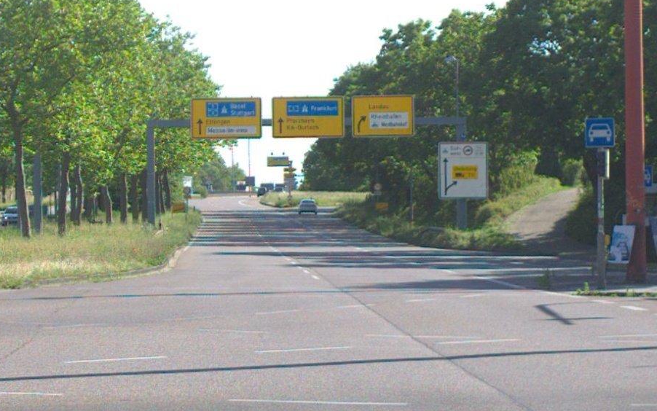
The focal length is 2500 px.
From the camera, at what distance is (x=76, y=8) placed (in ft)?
261

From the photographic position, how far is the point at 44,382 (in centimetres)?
2222

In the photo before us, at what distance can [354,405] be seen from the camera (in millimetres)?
19932

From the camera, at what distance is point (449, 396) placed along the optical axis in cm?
2068

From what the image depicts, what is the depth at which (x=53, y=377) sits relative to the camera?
23.0m

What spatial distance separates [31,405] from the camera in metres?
19.6

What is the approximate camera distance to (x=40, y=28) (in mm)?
79309

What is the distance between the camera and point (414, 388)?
21590 mm
